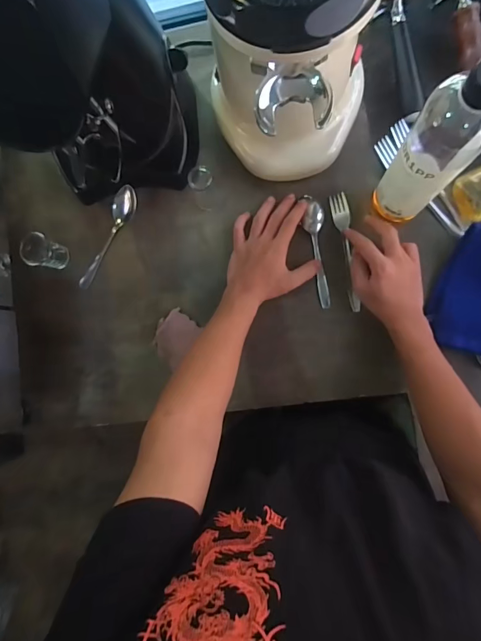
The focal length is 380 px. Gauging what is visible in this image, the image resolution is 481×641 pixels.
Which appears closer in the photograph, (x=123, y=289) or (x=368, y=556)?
(x=368, y=556)

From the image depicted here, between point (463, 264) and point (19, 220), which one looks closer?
point (463, 264)

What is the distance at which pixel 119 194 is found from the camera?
56.4 cm

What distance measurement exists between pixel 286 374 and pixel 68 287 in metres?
0.368

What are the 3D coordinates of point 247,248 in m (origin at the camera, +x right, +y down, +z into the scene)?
(0.009, -0.104, 0.546)

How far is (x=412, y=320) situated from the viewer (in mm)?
486

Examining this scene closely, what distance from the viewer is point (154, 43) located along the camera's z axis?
0.465 meters

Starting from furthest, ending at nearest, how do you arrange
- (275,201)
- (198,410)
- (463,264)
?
(275,201) > (463,264) > (198,410)

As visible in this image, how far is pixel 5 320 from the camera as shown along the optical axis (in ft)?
1.706

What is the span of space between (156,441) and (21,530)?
1593 millimetres

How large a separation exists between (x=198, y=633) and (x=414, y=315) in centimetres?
41.8

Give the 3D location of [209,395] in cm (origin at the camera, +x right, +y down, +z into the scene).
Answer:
(-3.1, 7.5, 38.0)

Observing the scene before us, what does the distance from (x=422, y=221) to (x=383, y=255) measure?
0.385 ft

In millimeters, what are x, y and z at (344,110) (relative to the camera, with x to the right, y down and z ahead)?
(141, -285, 515)

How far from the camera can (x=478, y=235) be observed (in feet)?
1.595

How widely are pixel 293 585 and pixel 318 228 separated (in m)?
0.443

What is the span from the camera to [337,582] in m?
0.230

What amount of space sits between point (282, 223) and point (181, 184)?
163mm

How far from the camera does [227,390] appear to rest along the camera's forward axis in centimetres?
40.5

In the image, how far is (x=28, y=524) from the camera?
1512 millimetres

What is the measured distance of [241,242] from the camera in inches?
21.61

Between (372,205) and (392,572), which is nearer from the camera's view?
(392,572)

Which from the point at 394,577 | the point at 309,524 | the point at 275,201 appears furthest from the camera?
the point at 275,201
